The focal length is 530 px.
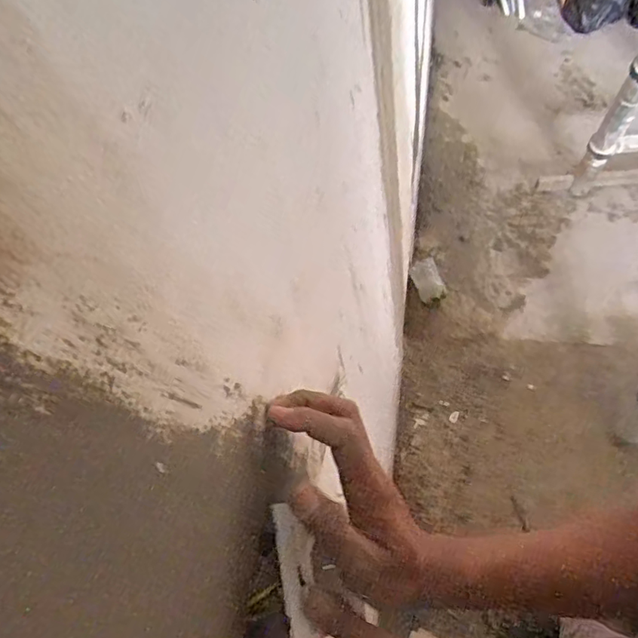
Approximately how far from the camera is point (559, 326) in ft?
5.32

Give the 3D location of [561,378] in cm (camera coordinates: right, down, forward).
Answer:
(72.5, 18.2, 152.5)

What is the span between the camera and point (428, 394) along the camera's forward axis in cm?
155.8

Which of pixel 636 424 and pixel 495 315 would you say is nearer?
pixel 636 424

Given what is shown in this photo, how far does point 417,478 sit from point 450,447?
0.14 metres

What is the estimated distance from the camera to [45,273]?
5.64 inches

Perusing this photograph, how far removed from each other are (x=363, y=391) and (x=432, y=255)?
27.95 inches

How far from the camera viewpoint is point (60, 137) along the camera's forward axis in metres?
0.15

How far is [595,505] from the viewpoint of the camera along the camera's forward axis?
1324 millimetres

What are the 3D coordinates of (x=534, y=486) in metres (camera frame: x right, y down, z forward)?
(0.596, 0.467, 1.377)

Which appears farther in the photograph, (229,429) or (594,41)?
(594,41)

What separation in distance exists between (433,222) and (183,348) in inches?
65.58

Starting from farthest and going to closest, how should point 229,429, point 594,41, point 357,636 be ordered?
point 594,41 > point 357,636 > point 229,429

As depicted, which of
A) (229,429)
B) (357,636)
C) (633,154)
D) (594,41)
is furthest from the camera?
(594,41)

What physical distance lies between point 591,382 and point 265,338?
1.46m

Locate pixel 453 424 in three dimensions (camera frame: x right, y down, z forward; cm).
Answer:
(40.0, 31.9, 151.3)

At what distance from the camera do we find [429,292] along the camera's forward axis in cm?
169.4

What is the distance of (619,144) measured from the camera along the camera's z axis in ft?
5.21

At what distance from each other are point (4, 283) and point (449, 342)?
158.3 cm

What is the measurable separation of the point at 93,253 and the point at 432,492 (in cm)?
141.6

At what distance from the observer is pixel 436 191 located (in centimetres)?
183.1

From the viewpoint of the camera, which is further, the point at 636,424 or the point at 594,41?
the point at 594,41

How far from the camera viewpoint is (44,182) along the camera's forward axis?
0.14m
